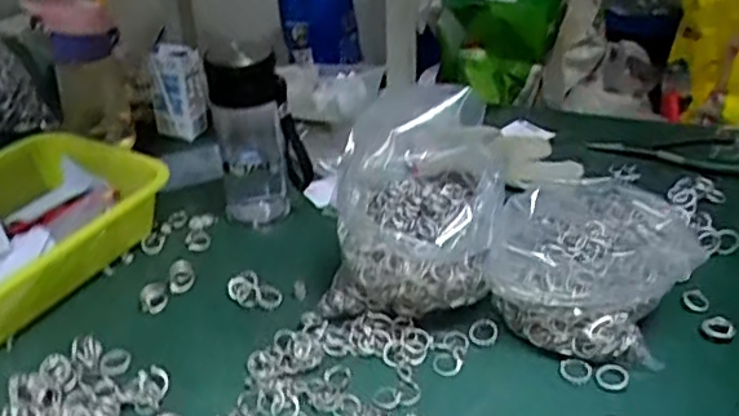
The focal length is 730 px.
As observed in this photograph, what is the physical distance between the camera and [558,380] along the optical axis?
0.575 metres

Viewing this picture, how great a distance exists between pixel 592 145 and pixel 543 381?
0.400 m

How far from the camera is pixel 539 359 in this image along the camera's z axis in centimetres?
59.3

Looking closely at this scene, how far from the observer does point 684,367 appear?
58.6cm

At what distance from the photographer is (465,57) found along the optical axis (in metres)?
1.900

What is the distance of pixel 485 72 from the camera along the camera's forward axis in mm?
1928

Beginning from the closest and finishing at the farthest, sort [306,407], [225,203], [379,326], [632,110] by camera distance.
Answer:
[306,407] < [379,326] < [225,203] < [632,110]

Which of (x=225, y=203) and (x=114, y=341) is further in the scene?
(x=225, y=203)

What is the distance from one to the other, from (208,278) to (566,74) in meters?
1.286

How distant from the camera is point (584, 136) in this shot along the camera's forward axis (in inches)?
36.30

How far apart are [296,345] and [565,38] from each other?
1.229 meters

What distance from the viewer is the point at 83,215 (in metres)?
0.756

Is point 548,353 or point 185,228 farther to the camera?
point 185,228

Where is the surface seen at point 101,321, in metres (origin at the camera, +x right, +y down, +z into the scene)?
(-0.234, 0.098, 0.640)

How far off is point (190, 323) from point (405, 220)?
0.693ft

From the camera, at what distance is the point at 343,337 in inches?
24.19

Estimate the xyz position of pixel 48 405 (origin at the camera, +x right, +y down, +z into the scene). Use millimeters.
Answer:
(-245, 150, 560)

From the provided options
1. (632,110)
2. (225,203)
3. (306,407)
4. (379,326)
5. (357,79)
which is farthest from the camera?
(632,110)

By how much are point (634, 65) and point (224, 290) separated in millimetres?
1405

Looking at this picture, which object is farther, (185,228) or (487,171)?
(185,228)

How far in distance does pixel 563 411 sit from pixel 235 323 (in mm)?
285

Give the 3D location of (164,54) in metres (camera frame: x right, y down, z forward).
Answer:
(-0.246, -0.184, 0.881)

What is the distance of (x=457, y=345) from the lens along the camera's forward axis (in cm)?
61.0
